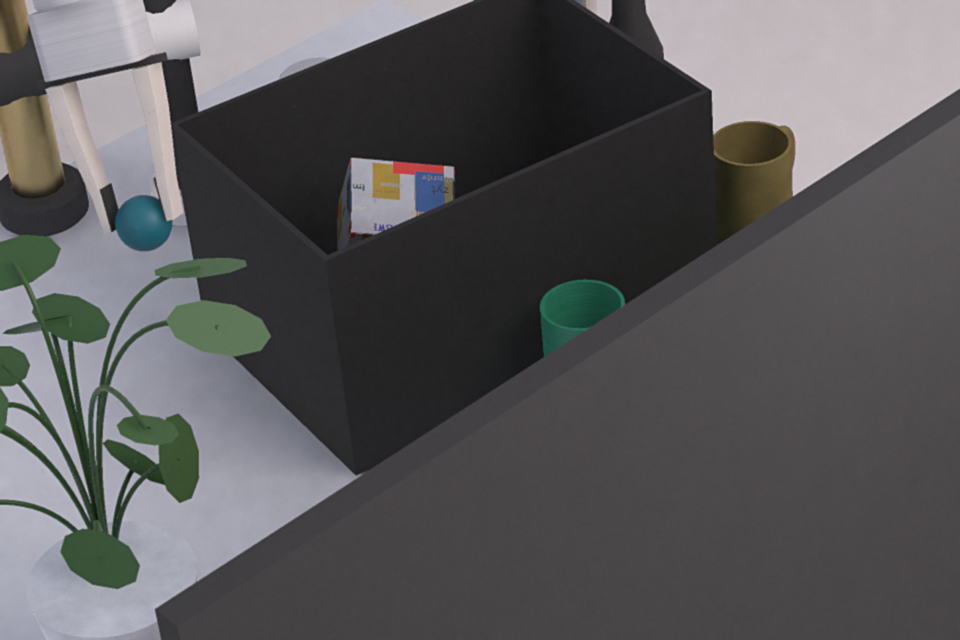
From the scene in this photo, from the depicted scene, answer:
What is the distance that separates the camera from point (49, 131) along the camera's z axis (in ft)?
8.150

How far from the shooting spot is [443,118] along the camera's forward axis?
240.9 centimetres

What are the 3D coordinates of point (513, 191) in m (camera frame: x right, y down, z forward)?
(0.027, -0.104, 2.143)

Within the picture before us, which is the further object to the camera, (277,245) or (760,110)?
(760,110)

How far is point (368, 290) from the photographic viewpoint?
6.905ft

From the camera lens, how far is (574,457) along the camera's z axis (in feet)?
5.162

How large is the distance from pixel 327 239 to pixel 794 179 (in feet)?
5.036

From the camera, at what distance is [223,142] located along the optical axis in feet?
7.479

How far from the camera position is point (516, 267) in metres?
2.186

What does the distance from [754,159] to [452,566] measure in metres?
0.972

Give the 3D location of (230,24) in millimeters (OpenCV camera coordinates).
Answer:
(-406, -481, 4298)

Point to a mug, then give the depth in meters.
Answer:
(751,173), 2.347 meters

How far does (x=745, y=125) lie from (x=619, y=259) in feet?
0.754

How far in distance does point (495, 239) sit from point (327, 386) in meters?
0.183

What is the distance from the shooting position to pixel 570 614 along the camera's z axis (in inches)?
64.45

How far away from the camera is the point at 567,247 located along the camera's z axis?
7.246 feet

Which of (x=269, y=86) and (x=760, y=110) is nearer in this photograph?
(x=269, y=86)

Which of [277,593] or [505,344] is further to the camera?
[505,344]
